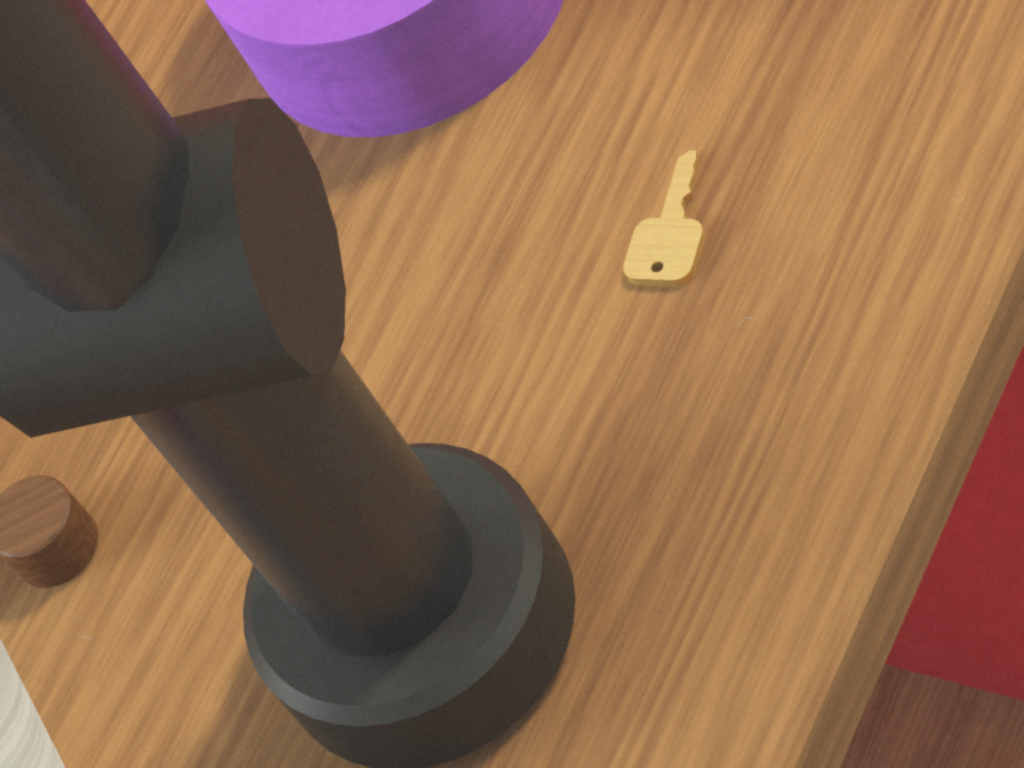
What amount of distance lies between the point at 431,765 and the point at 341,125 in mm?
235

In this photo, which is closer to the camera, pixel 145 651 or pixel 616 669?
pixel 616 669

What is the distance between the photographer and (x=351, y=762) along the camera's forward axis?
90.5cm

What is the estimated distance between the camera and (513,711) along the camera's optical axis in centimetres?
89.0

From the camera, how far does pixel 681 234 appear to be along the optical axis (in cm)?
96.6

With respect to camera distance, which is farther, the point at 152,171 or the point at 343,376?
the point at 343,376

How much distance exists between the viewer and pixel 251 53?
1.024 m

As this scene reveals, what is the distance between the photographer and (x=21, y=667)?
970 millimetres

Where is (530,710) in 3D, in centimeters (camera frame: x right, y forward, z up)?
(0.5, 89.9, -9.0)

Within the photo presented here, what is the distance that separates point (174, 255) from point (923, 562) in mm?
266

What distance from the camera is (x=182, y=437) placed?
0.796 m

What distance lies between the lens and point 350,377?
0.825 metres

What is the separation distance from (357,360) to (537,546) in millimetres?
125

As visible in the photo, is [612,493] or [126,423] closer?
[612,493]

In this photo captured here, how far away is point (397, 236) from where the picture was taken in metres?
1.009

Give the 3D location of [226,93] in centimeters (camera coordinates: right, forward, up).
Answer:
(-9.3, 106.9, 9.5)

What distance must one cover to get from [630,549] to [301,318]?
18.2 centimetres
